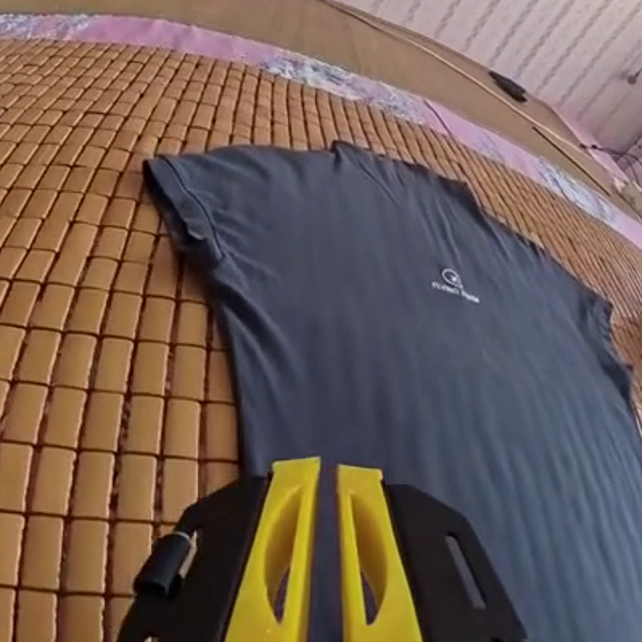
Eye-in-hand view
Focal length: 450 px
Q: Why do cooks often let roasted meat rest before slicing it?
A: Resting helps the meat keep more of its juices when it is cut.
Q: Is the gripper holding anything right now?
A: Nothing that can be seen
Q: Check if the surface at 102,403 is closer to camera than the surface at 324,279.
A: yep
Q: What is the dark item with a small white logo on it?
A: It is a short-sleeved T-shirt laid out flat.
Q: Now determine: the surface at 596,103 or the surface at 580,160, which is farther from the camera?
A: That would be the surface at 596,103.
Q: Say which is more distant from the camera: the flat gray shirt at 428,349 or the surface at 160,123.
A: The surface at 160,123 is farther.
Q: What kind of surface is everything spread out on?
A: A mat of small brown tiles
